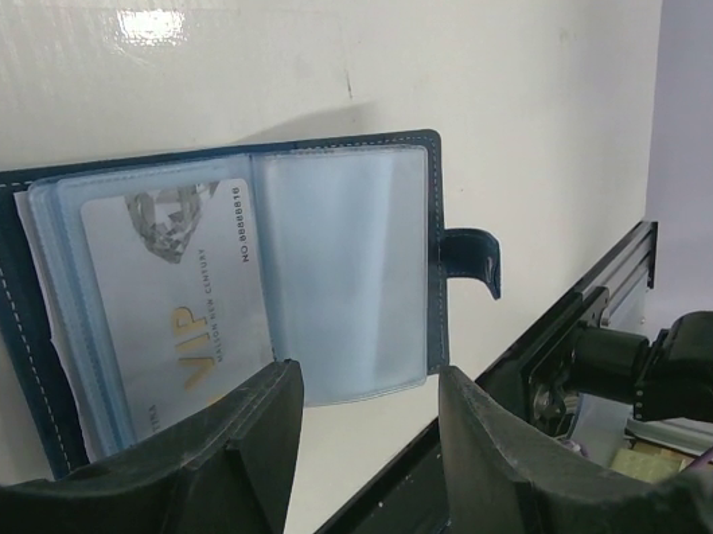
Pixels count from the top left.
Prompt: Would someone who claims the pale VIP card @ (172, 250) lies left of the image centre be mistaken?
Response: no

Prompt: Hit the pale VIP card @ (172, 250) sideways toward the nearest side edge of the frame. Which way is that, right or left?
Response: left

